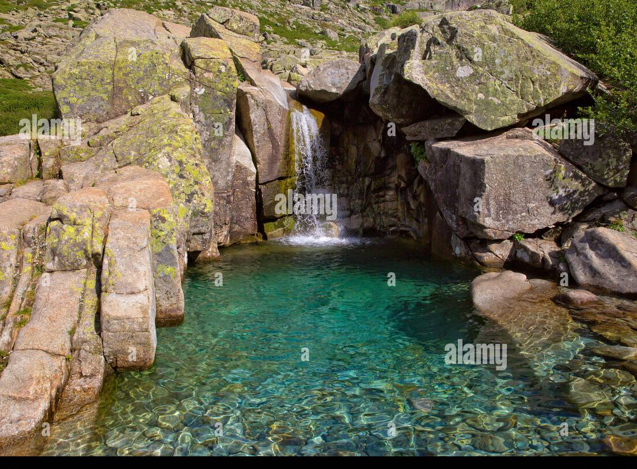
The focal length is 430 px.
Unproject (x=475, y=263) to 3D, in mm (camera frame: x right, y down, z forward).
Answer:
(6947, 1275, 19490)

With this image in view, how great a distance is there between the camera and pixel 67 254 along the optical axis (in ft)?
33.9

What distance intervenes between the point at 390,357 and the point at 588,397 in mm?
4386

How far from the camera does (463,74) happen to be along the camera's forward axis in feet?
63.8

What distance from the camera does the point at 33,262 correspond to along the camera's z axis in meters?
10.5

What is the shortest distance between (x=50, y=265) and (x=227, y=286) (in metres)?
7.42

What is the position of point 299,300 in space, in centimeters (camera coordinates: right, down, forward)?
(-71, 241, 1581)

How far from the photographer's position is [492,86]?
1931cm

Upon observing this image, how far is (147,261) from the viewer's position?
34.6 ft

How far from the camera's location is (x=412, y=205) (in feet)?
83.7

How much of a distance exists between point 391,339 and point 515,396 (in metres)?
3.88

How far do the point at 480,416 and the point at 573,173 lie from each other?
13.1 meters

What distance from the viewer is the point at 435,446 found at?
7.98 meters

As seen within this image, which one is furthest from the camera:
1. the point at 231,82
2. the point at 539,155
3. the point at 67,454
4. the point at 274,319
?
the point at 231,82

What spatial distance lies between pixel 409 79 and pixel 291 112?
889 cm

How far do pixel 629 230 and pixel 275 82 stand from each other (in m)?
20.4

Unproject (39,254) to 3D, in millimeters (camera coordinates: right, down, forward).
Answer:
(-6949, 501, 10605)

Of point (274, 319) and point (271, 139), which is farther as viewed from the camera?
point (271, 139)

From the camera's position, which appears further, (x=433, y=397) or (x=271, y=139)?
(x=271, y=139)

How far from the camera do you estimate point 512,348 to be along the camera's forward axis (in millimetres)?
11717

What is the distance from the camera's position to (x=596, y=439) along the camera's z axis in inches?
314

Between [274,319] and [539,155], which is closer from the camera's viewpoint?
[274,319]

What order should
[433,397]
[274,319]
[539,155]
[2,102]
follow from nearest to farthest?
[433,397] → [274,319] → [539,155] → [2,102]
